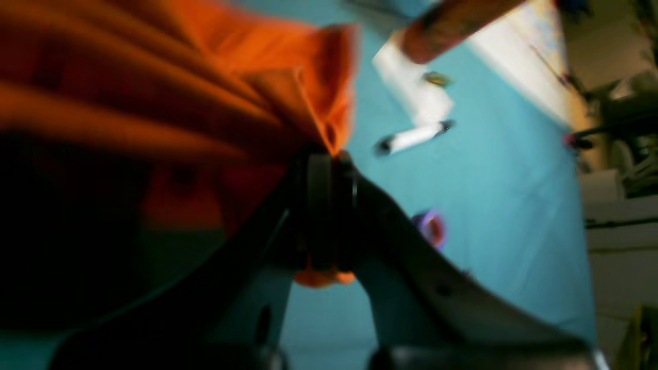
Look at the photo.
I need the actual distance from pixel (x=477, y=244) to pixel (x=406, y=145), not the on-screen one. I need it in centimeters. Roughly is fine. 20 cm
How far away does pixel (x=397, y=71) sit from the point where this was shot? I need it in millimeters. 371 mm
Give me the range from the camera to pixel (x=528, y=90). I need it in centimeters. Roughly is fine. 66 cm
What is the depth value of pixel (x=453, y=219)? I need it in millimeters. 395 mm
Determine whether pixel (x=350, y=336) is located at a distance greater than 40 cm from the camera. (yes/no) no
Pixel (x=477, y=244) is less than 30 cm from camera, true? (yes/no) no
